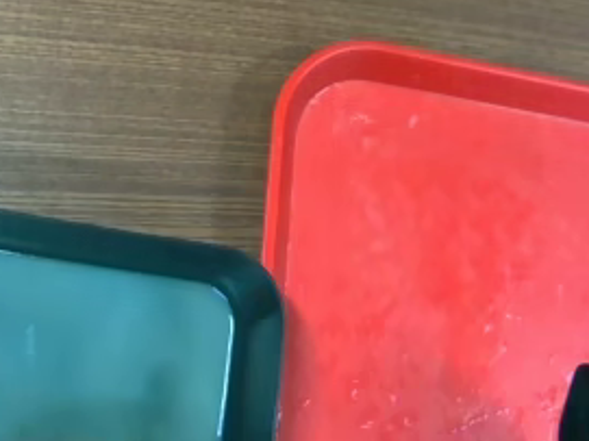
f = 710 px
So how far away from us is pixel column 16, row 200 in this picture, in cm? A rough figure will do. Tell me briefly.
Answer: 27 cm.
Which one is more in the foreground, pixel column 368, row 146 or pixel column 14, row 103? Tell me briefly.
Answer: Pixel column 14, row 103 is closest.
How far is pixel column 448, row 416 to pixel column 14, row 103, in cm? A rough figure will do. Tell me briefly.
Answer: roughly 22 cm
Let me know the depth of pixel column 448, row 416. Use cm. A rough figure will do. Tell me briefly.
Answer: Roughly 31 cm.
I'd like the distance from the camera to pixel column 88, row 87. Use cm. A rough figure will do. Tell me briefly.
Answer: The camera is 29 cm from pixel column 88, row 87.
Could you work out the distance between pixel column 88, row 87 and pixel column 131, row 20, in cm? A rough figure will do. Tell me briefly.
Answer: Roughly 4 cm in a straight line.
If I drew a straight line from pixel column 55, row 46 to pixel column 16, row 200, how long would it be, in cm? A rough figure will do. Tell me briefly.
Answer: The distance is about 7 cm.
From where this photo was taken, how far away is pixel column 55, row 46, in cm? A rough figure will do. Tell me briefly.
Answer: Estimated at 29 cm.
